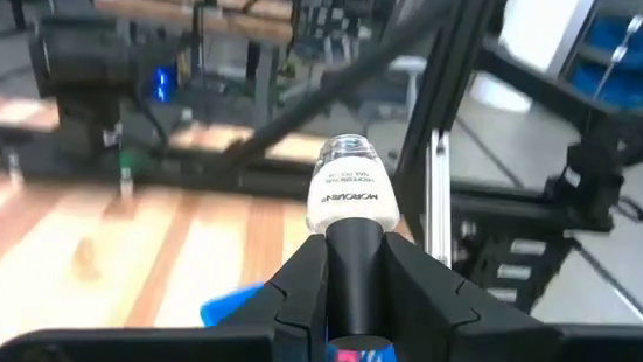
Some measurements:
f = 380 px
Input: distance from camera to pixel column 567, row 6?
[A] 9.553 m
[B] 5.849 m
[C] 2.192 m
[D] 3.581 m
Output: [D] 3.581 m
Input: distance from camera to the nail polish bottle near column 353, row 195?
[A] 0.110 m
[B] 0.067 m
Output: [A] 0.110 m
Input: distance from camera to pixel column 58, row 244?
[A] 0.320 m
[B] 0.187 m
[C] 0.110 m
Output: [A] 0.320 m
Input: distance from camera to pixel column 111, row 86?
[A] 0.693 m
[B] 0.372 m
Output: [B] 0.372 m
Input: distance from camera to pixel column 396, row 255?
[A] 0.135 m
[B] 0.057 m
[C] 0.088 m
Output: [C] 0.088 m
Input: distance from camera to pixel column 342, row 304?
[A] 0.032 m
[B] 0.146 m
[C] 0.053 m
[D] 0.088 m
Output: [D] 0.088 m
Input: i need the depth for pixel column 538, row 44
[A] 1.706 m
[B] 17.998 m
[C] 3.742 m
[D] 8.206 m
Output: [C] 3.742 m
